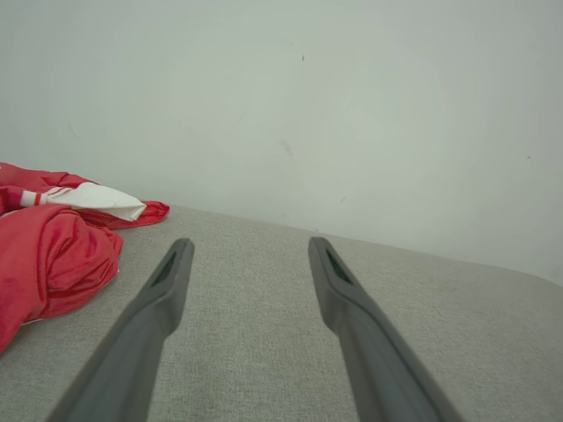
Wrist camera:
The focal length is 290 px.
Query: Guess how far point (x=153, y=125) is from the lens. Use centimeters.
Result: The camera is 52.0 centimeters from point (x=153, y=125).
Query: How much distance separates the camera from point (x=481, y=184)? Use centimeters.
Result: Somewhere near 69.7 centimeters.
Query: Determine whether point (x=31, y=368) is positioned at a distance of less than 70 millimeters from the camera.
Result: no
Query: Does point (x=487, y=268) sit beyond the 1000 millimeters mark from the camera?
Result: no
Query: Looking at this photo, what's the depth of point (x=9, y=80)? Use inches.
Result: It's about 17.2 inches away.
